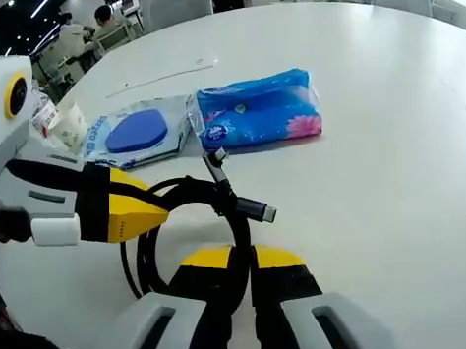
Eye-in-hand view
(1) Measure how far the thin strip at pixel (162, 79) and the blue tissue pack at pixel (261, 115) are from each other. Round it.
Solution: 29 centimeters
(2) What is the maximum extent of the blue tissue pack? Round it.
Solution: 13 centimeters
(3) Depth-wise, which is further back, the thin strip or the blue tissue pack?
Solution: the thin strip
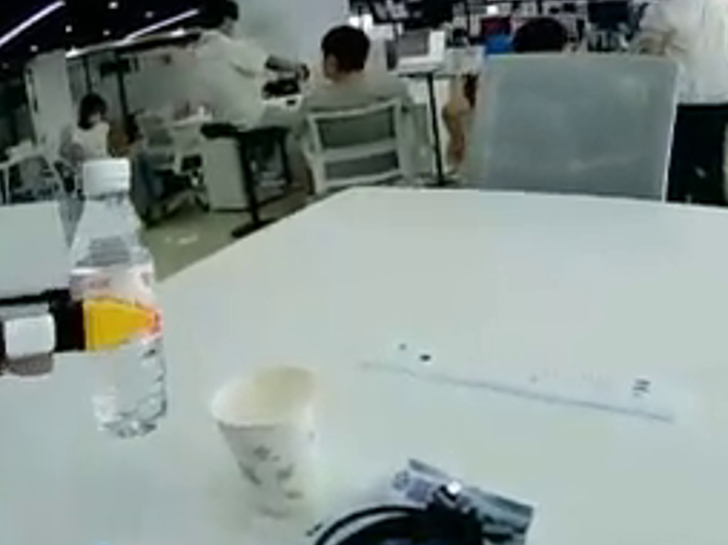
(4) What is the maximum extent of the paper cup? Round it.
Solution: 10 centimeters
